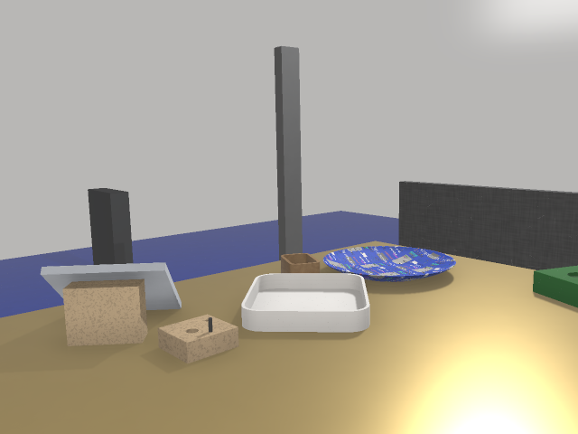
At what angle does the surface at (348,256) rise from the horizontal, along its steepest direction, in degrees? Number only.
25
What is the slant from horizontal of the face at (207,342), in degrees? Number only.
89
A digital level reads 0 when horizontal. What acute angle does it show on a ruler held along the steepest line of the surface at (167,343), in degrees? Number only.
90
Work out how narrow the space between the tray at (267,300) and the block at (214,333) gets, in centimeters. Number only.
4.0
